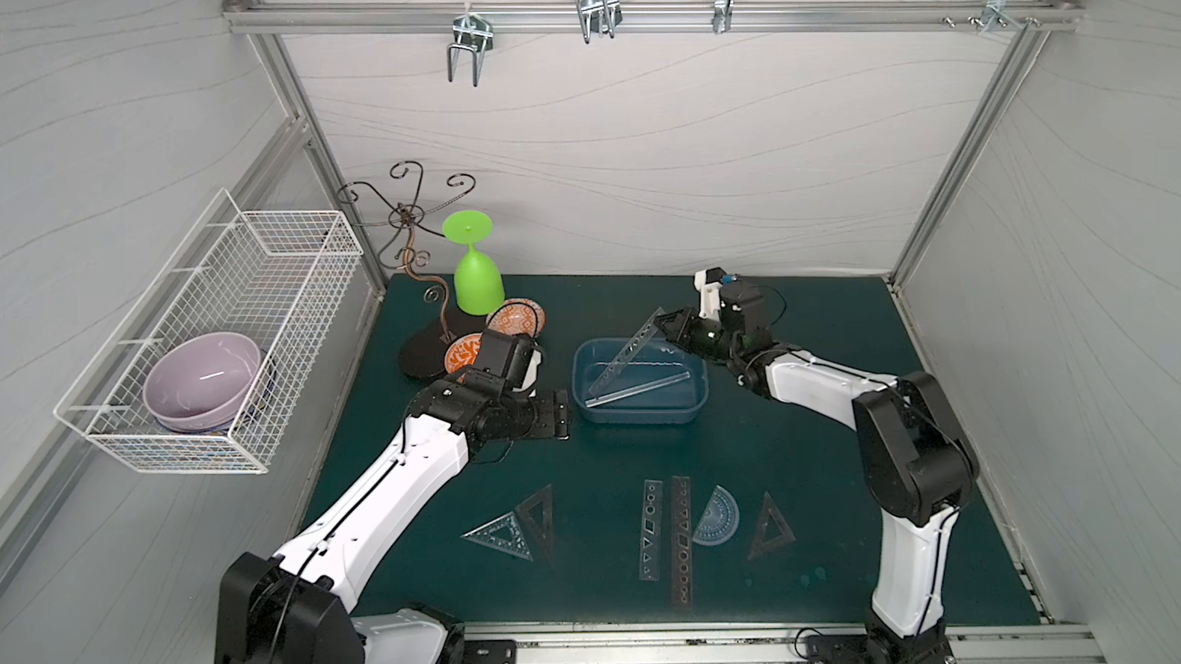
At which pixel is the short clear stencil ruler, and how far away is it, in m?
(651, 505), 0.905 m
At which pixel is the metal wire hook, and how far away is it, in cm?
(600, 10), 78.0 cm
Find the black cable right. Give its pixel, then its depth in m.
(801, 632), 0.764 m
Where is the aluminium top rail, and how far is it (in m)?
(240, 19), 0.786 m
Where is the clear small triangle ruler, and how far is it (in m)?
(503, 532), 0.877 m
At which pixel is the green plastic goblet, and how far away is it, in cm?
(479, 290), 92.1 cm
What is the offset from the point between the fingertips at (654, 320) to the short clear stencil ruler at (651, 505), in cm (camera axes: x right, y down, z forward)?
-0.9, 30.6, -5.9
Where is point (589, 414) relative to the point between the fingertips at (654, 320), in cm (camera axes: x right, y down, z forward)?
-11.6, 17.1, 3.2
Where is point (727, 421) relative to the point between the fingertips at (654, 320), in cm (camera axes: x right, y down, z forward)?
13.9, 18.8, 5.7
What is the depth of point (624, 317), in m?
1.133
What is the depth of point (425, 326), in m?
1.121
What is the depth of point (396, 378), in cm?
107.9
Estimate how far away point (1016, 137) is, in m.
0.921
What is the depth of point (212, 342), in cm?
62.3
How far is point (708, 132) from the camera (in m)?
0.996
